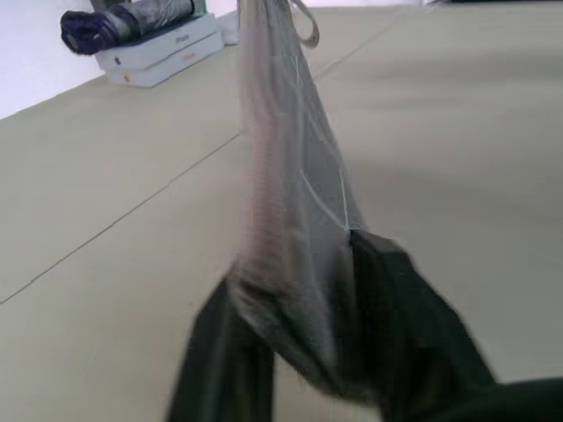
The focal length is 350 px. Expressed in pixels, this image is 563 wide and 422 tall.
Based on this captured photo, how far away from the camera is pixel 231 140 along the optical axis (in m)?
0.320

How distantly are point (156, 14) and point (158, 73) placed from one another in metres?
0.095

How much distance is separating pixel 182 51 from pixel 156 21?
2.20 inches

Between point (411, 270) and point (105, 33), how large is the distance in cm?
53.0

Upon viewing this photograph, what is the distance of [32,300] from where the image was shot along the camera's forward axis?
0.205 meters

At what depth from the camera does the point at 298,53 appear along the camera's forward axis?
108 mm

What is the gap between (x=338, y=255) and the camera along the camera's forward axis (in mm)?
79

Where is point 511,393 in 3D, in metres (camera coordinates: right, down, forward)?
(0.031, 0.025, 0.046)

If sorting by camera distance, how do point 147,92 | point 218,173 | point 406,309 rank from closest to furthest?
point 406,309 < point 218,173 < point 147,92

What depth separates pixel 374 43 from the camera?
46.4 centimetres

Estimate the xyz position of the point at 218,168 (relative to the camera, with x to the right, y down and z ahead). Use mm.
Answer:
(-51, -37, 286)

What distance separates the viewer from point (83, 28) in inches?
17.33

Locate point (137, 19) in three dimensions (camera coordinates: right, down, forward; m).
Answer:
(-0.201, -0.273, 0.483)

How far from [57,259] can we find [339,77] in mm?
321

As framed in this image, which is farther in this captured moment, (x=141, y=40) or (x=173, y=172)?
(x=141, y=40)

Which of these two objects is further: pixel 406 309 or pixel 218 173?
pixel 218 173

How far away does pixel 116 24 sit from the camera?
0.466 metres

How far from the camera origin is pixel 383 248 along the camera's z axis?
77 mm

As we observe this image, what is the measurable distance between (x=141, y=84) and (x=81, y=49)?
82mm

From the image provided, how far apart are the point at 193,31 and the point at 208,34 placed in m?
0.031

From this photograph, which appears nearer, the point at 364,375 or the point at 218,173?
the point at 364,375

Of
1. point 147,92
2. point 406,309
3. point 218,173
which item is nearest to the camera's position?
point 406,309

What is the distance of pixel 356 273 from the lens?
0.078 m
